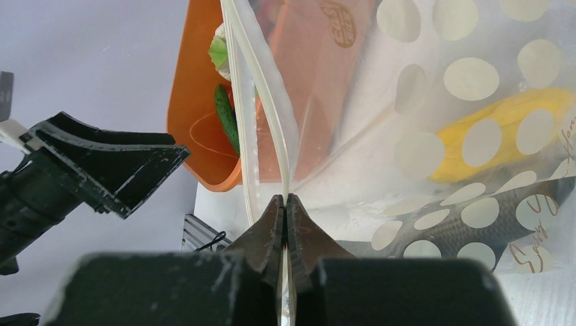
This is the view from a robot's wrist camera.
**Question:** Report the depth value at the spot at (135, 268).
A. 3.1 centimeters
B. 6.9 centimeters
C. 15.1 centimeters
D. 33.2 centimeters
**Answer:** A

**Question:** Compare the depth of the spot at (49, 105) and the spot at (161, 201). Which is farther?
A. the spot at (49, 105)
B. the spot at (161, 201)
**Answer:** B

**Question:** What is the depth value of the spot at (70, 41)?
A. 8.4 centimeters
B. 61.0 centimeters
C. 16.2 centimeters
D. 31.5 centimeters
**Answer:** B

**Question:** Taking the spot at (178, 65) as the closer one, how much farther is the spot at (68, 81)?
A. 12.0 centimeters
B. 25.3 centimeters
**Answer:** A

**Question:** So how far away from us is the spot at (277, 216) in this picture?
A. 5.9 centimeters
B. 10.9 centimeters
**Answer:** B

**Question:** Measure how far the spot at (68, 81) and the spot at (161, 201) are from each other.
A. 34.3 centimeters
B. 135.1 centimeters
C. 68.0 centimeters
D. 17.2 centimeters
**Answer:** A

